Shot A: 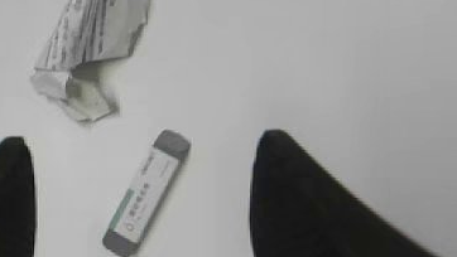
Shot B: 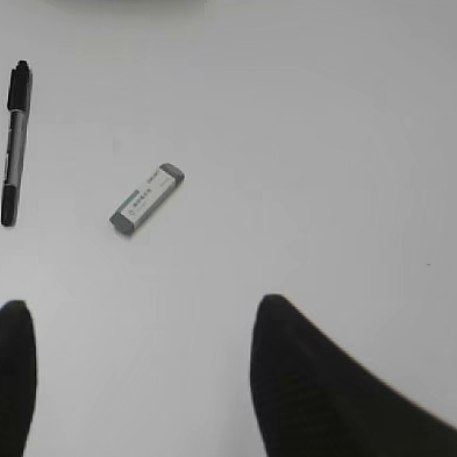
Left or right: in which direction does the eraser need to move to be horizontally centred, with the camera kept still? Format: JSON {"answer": "right"}
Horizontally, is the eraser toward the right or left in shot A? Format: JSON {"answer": "left"}
